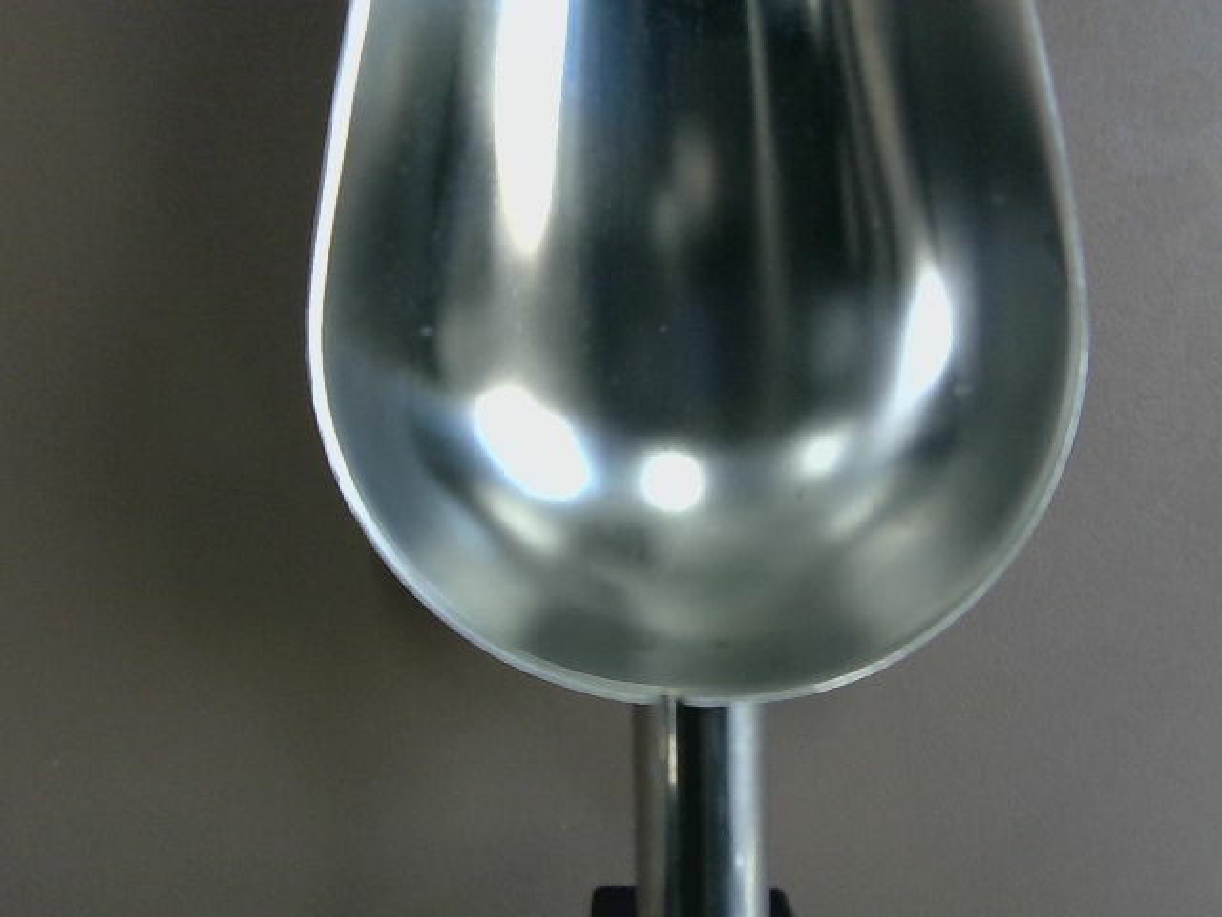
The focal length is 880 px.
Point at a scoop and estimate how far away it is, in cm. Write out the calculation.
Location: (699, 342)
Edge pixels: (329, 458), (1064, 458)
Size in the image = 1064 - 329 = 735 px
Actual size: about 10.7 cm
Depth = focal length * actual size / size in the image = 880 * 10.7 / 735 = 12.8 cm
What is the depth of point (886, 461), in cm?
13.5
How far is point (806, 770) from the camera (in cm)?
17.4
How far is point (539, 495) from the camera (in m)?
0.130
